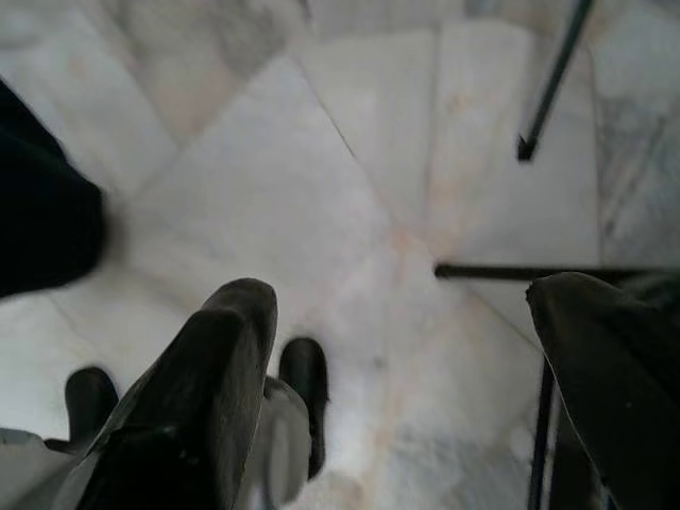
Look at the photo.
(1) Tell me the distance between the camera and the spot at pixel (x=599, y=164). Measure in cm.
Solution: Approximately 63.7 cm.
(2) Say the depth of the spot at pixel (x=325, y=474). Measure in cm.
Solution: Approximately 62.5 cm.
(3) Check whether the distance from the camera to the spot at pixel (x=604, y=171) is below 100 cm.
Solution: Yes.
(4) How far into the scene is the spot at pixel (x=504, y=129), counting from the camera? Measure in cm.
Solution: Approximately 63.7 cm.
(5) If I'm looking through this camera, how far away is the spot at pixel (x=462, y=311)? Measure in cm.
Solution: Approximately 63.5 cm.
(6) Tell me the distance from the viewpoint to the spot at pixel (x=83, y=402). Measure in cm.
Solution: Approximately 60.6 cm.
